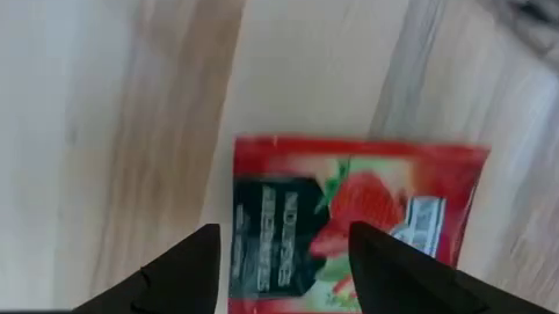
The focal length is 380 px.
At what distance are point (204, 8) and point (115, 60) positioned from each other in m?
0.028

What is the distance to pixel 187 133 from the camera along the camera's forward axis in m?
0.108

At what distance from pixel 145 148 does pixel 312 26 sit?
5.8cm

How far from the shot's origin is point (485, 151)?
0.118 meters

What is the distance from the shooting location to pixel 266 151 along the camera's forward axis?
0.110 m

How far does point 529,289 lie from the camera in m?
0.132

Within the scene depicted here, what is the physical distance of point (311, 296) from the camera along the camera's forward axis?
122 millimetres

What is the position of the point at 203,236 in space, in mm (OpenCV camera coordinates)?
(-19, 20, 93)

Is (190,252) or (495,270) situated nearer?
(190,252)

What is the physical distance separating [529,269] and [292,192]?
8.7 cm

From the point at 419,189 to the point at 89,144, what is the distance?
0.325 feet

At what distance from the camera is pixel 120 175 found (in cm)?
10.9

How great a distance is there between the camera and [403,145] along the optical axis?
0.376ft

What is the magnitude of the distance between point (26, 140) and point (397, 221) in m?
0.113

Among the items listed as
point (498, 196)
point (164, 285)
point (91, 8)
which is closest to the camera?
point (164, 285)

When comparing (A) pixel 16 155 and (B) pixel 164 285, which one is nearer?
(B) pixel 164 285

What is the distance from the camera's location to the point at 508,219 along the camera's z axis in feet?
0.409

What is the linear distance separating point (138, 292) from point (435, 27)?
0.330 ft

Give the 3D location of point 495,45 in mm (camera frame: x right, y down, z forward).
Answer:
(61, -31, 111)

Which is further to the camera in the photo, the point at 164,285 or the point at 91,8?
the point at 91,8

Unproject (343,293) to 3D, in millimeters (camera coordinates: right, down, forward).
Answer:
(21, 45, 122)

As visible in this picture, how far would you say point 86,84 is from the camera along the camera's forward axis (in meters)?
0.102

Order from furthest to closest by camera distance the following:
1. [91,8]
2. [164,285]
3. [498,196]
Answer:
1. [498,196]
2. [91,8]
3. [164,285]
